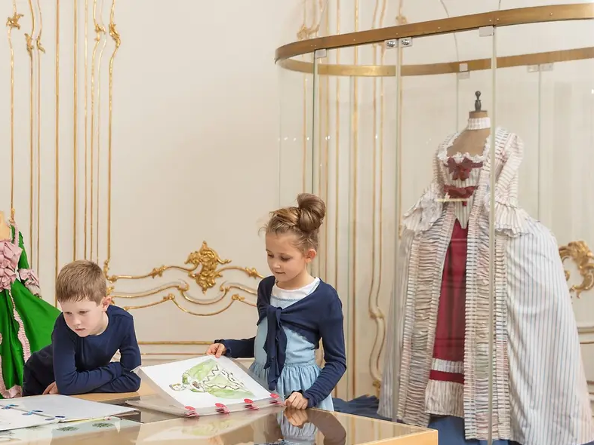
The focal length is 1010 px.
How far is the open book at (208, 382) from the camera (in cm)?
253.1
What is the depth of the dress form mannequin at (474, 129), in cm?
357.6
